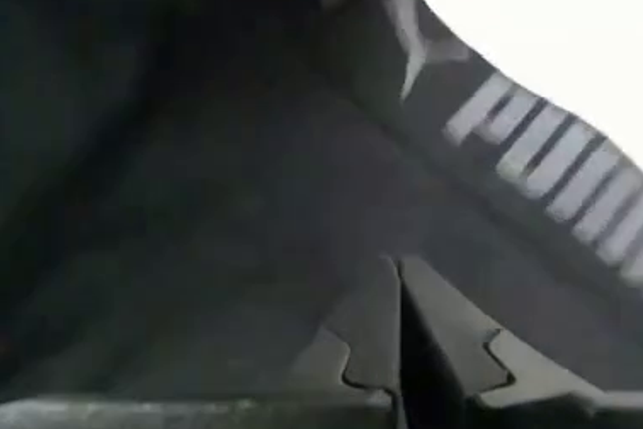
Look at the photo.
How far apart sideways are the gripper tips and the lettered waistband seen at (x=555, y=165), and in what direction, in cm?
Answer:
Around 5.3 cm right.
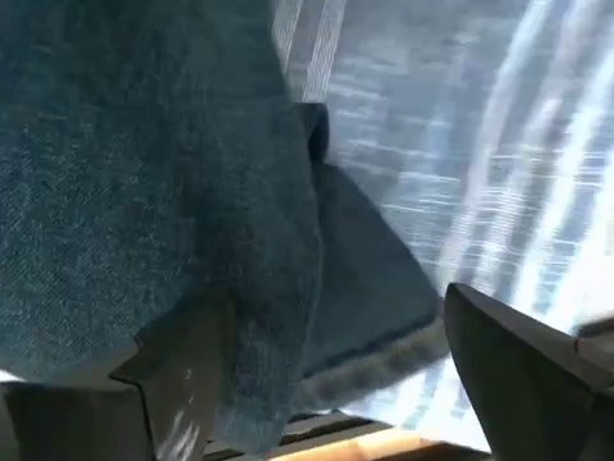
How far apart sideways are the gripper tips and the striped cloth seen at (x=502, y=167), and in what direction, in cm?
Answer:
Around 7.0 cm right.
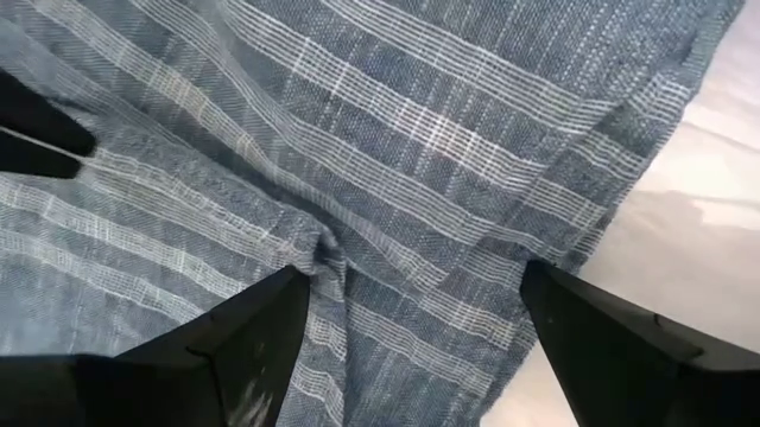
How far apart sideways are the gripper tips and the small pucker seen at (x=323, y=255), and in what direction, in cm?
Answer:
Around 2.7 cm left.
